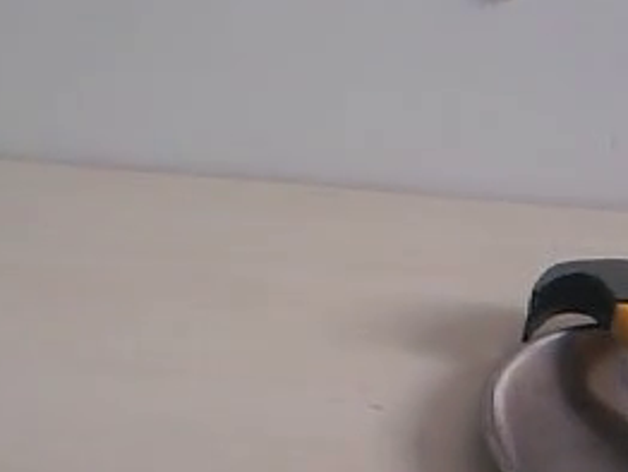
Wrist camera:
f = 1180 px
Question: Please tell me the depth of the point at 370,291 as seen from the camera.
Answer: 0.592 m

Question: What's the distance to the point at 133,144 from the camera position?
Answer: 0.691 m

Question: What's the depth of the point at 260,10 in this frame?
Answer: 0.656 m

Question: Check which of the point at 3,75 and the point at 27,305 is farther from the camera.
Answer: the point at 3,75

